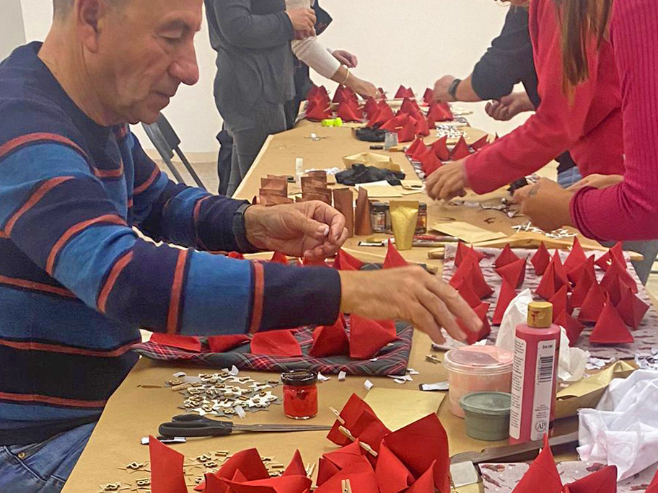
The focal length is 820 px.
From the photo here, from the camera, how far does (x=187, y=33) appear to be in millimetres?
1419

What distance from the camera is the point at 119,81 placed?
1429 millimetres

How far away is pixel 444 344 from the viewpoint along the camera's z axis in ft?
4.61

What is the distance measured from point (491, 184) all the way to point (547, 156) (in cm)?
19

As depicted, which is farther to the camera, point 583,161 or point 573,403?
point 583,161

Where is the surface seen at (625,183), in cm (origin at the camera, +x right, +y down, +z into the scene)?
(54, -11, 146)

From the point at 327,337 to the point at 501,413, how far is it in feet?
1.27

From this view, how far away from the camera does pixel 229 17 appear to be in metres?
3.52

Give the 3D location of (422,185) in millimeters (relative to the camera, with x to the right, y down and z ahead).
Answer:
(312, -203, 2731)

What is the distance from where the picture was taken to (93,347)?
1489 mm

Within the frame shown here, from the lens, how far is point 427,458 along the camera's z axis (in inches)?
41.6

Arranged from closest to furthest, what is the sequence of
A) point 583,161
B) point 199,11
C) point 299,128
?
1. point 199,11
2. point 583,161
3. point 299,128

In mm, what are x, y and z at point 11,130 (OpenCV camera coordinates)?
(-482, -179, 1306)

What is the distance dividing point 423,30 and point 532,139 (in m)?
5.10

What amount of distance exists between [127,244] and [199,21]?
16.9 inches

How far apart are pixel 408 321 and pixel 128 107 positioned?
2.06 feet

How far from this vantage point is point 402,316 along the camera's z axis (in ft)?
4.13

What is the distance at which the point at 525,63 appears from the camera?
3085mm

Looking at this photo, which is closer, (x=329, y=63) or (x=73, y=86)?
(x=73, y=86)

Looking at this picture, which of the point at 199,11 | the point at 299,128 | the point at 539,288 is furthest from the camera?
the point at 299,128

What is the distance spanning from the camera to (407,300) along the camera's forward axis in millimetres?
1244

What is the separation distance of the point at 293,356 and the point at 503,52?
204 cm
